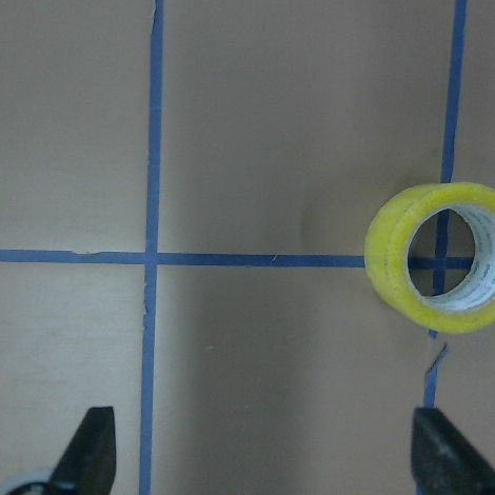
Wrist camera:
fingertips to the tape located at (494,284) along approach axis	18.4 centimetres
the tape located at (494,284) offset left or right	18.0 centimetres right
